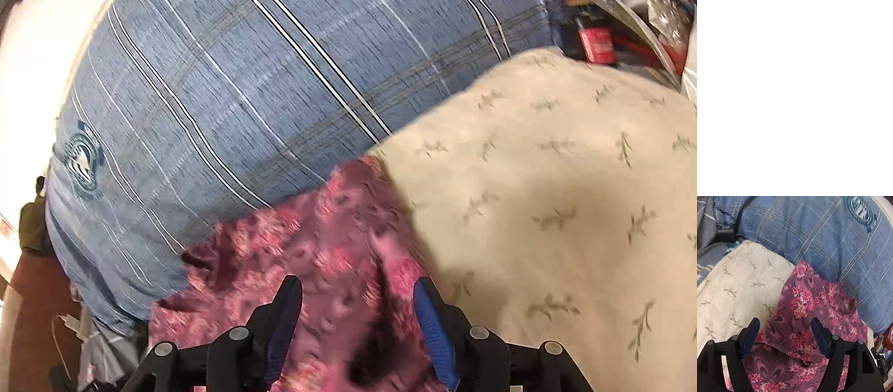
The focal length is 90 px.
How far is the cream leaf-print sheet at pixel (729, 294) from where the picture was taken? A rough figure will do. -> 15 centimetres
Work out how far the spot at (858, 293) is from the cream leaf-print sheet at pixel (729, 294). A rough figure will do. -> 37 centimetres
Need depth of the blue plaid pillow at pixel (820, 240) from the camera. A rough figure will do. -> 22 centimetres
What distance is the spot at (748, 245) from the camera at? A rough figure will do. -> 22 centimetres
The spot at (732, 301) is how far from the camera? A rough figure will do. -> 15 centimetres
